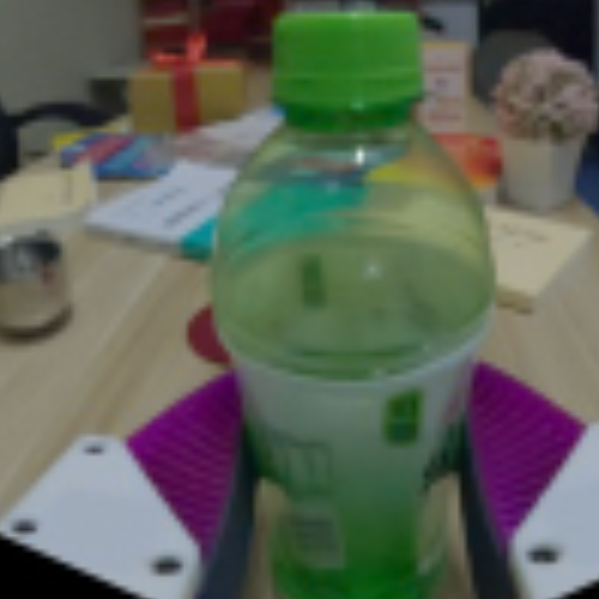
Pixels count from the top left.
Give a pixel on a wooden table, and its distance along the optical axis in cm.
Answer:
(39, 360), 35 cm
Need depth of the small metal cup from the camera. Report lengths in cm. No need to be exact. Number only.
Answer:
34
